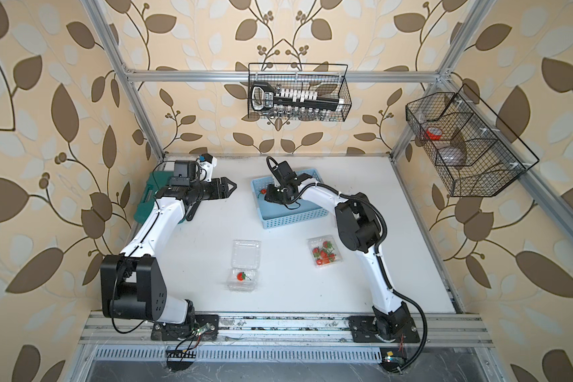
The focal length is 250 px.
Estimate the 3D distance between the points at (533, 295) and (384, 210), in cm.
47.4
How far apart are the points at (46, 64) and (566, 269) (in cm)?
134.0
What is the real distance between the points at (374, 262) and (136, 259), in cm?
55.4
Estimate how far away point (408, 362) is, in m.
0.695
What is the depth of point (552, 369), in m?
0.600
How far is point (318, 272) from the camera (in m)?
0.864
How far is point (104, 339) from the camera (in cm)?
74.1
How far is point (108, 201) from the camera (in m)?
0.887
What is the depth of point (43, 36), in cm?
62.2
